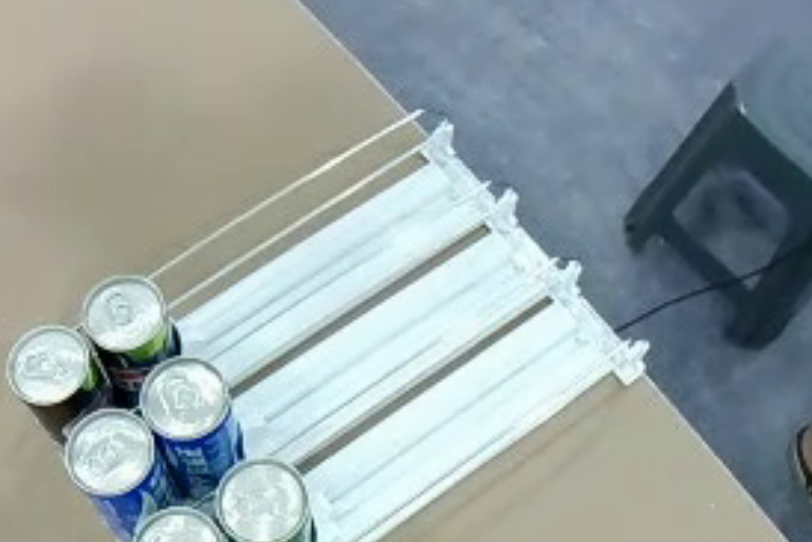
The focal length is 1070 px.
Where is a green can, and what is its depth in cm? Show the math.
Position in the image: (268, 519)
Endpoints: (220, 519), (312, 519)
Size in pixels = 312 - 220 = 92 px
True size ≈ 5.1 cm
Depth = focal length * true size / size in pixels = 1070 * 5.1 / 92 = 59.3 cm
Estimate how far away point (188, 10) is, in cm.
86.9
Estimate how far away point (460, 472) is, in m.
0.74
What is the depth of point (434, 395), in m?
0.75
